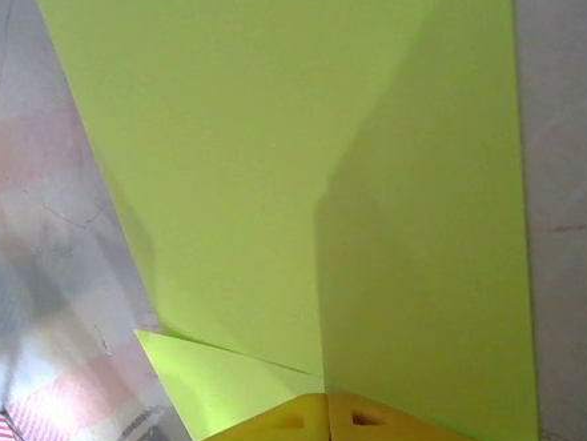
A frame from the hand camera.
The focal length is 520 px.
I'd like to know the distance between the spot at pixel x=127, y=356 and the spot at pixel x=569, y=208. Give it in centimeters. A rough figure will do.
16cm.

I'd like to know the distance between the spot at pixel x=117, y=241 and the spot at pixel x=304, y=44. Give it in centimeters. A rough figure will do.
9cm.

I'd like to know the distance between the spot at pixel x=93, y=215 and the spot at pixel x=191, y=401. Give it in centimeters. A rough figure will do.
6cm.

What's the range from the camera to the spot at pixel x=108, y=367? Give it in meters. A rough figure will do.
0.20m.

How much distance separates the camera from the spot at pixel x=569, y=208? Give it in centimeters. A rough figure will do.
5cm.

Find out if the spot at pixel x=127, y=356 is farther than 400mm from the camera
No.

